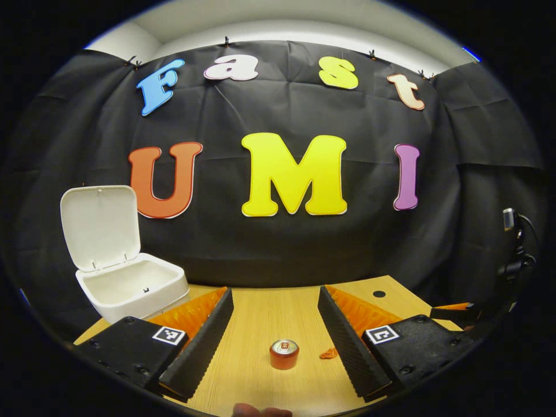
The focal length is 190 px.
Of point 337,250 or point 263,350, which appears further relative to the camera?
point 337,250

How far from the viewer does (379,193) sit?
582 millimetres

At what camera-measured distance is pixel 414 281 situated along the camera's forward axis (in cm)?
64.5

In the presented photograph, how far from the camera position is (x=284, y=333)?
1.300 feet

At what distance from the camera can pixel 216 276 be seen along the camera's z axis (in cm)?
60.8

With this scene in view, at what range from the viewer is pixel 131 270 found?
292 mm

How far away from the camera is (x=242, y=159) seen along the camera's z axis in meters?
0.564

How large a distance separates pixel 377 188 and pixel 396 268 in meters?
0.408

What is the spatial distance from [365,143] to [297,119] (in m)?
0.261

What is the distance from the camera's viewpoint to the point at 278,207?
1.897 ft

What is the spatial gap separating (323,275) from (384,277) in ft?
1.069

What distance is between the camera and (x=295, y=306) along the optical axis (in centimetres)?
53.4

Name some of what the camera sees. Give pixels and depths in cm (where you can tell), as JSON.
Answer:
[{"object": "small orange scrap", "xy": [328, 353]}, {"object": "pop can", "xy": [284, 354]}, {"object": "wooden desktop", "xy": [258, 313], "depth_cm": 50.0}]

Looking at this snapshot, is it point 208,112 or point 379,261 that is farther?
point 379,261

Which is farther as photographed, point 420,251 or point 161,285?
point 420,251

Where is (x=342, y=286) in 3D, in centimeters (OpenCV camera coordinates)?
(25.8, 35.4, 64.6)

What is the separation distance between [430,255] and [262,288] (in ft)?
2.559

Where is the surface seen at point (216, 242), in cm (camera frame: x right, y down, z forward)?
(-20.4, 12.9, 57.9)
